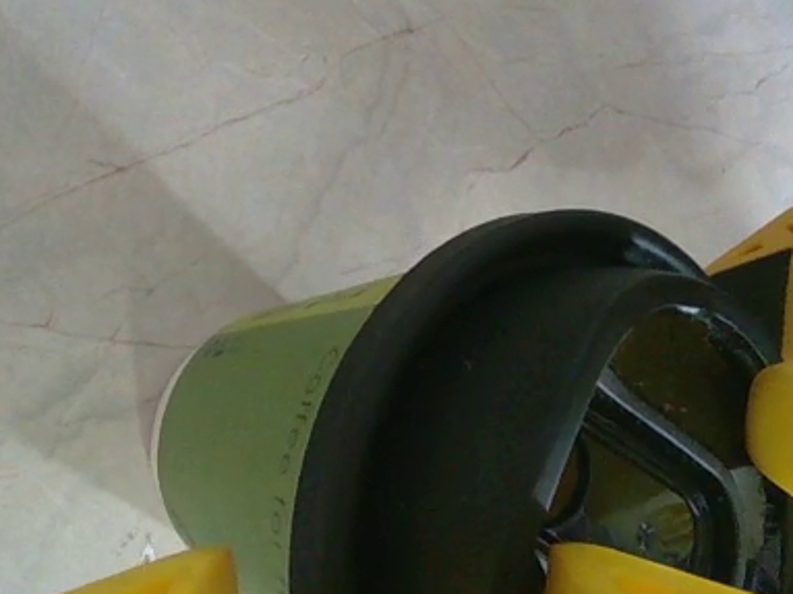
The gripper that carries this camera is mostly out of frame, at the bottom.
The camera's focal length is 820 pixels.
How distant is the cup at (249, 448) from the gripper fingertips in centimeters?
5.4
